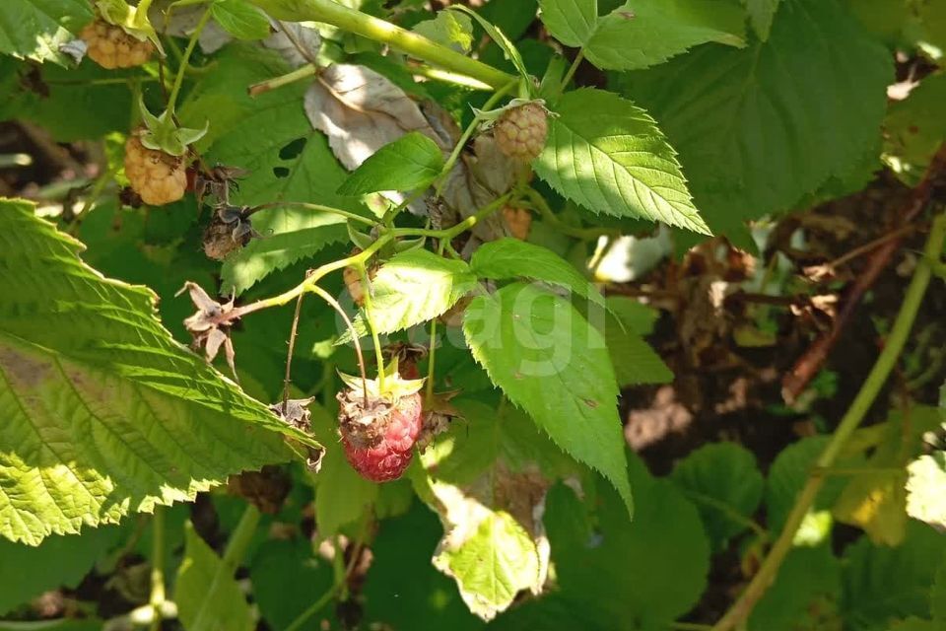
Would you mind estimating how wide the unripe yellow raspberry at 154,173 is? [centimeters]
1.2 cm.
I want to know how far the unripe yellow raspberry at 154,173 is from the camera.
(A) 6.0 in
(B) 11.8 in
(B)
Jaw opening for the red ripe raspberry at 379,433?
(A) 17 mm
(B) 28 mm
(A)
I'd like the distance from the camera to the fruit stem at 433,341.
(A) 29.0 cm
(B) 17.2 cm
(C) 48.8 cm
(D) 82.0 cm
(A)
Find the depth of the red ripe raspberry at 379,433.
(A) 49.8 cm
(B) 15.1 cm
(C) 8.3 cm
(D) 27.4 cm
(D)
